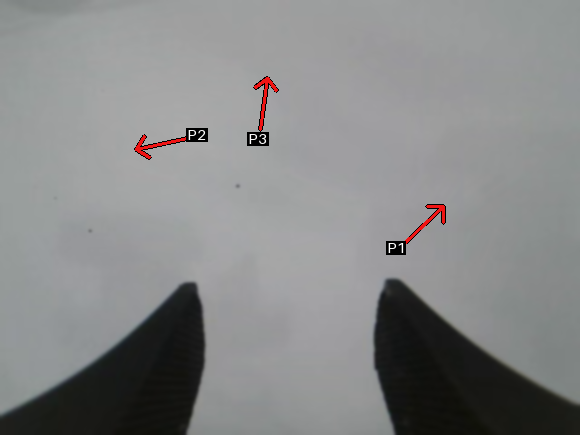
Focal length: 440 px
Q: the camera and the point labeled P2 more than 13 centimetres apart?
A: yes
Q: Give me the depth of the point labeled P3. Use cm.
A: 27.7
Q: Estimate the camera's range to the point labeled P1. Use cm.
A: 29.9
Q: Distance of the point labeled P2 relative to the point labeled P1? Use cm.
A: 20.5
